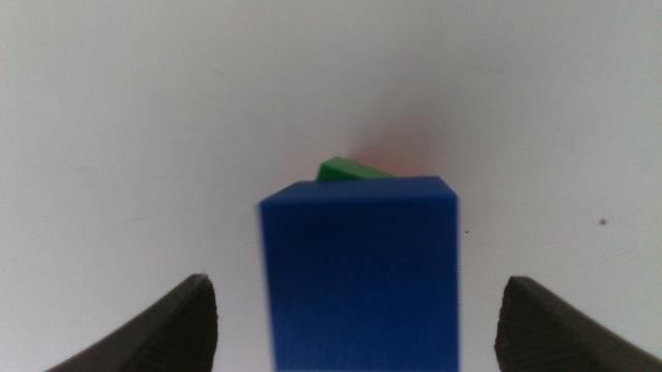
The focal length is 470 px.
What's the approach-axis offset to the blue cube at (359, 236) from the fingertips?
2.6 centimetres
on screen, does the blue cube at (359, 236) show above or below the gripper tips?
above
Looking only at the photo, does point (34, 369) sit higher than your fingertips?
no
